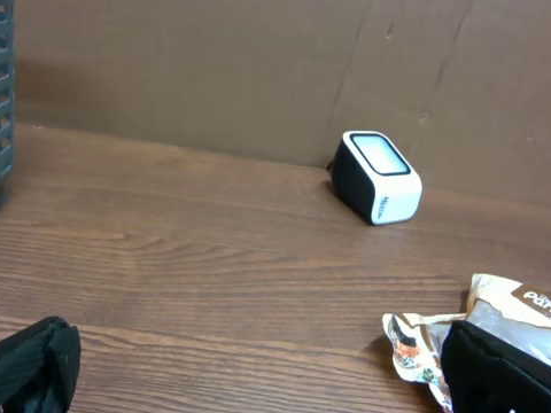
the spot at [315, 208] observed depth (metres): 0.515
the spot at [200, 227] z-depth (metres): 0.420
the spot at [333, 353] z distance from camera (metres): 0.309
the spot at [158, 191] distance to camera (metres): 0.468
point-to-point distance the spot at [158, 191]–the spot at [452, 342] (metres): 0.426
